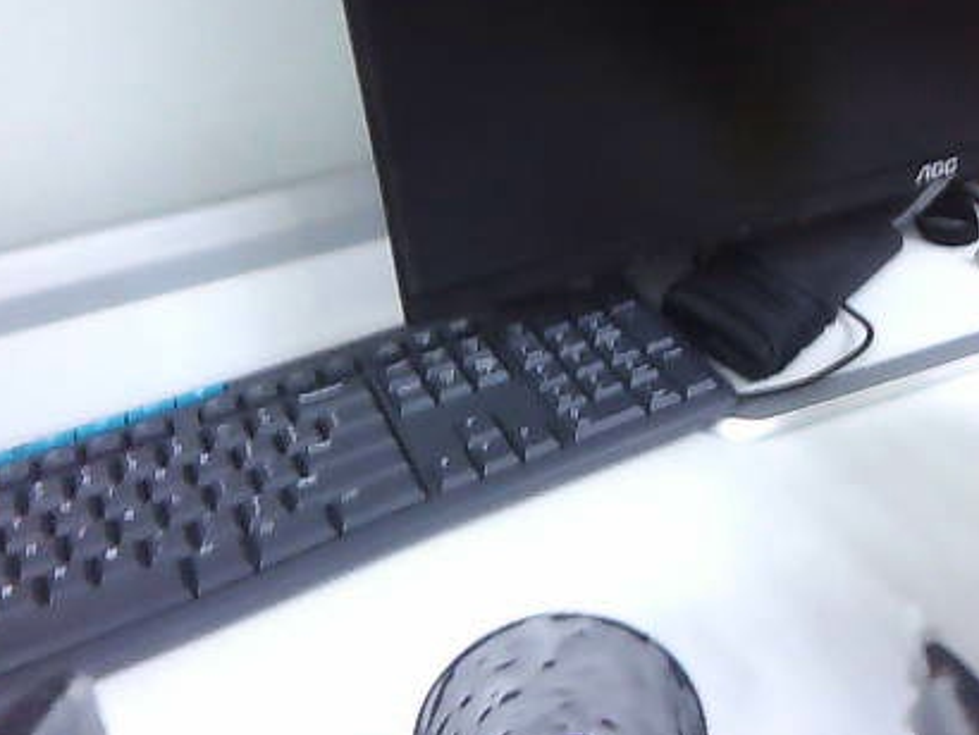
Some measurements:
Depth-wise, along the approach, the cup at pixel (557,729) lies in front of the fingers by 16cm.
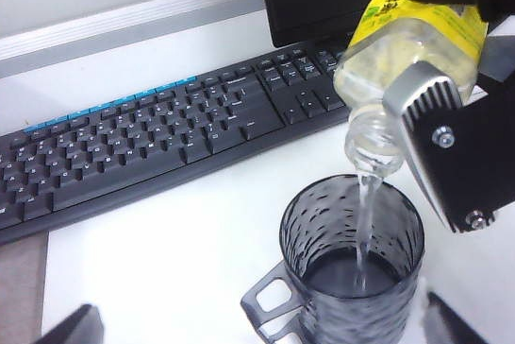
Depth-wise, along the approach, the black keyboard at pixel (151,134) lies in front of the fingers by 30cm.
